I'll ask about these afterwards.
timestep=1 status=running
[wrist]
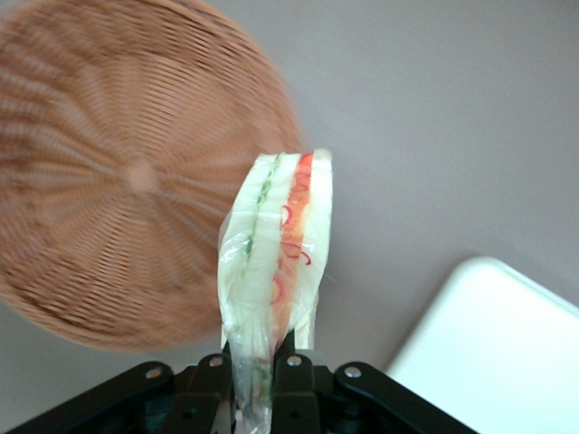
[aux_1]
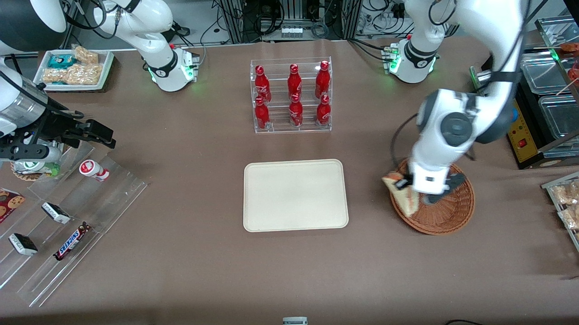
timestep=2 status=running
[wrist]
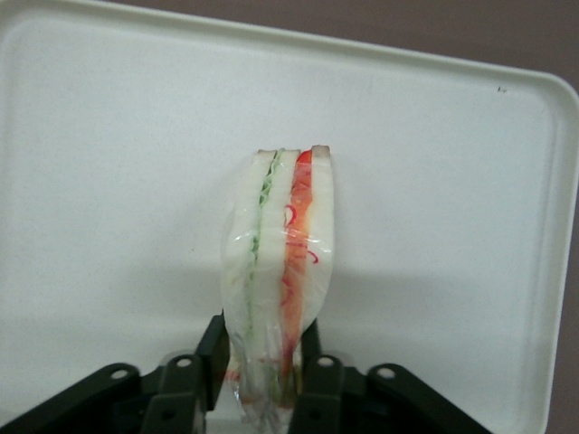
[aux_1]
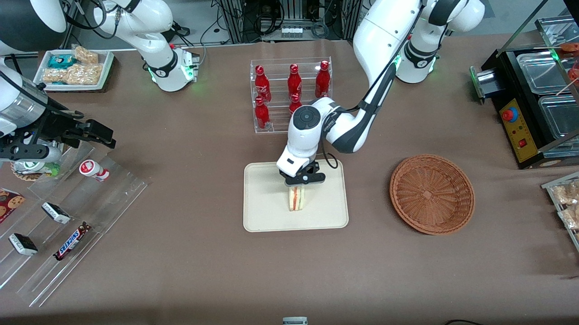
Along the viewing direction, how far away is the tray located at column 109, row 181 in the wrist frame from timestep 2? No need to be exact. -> roughly 21 centimeters
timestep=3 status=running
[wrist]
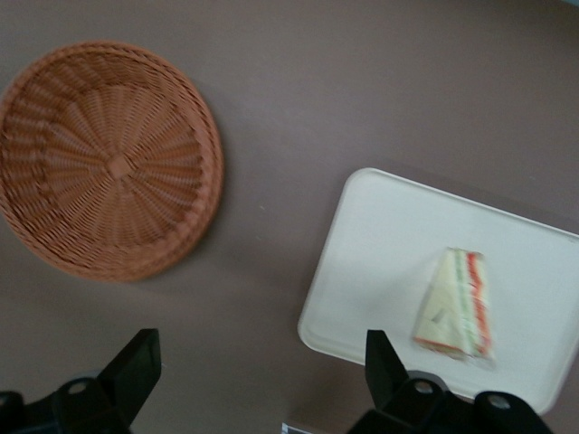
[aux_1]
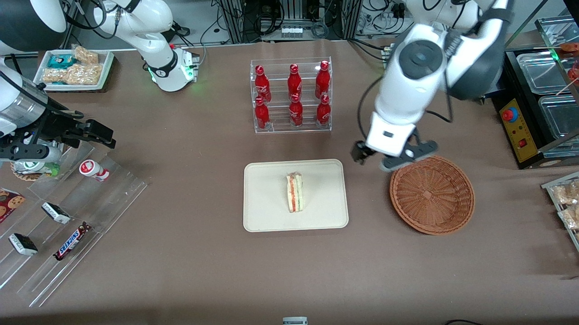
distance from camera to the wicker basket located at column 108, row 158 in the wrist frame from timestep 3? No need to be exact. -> roughly 47 centimeters
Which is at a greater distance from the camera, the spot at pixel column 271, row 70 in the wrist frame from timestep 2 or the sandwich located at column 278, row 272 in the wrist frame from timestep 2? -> the spot at pixel column 271, row 70 in the wrist frame from timestep 2
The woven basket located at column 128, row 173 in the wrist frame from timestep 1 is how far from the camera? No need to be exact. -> roughly 32 centimeters
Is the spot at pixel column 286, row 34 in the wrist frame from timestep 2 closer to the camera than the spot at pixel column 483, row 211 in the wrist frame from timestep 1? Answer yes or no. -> yes
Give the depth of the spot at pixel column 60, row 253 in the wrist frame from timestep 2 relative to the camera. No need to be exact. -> roughly 21 centimeters
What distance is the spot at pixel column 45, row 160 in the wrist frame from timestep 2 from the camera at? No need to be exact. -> roughly 21 centimeters
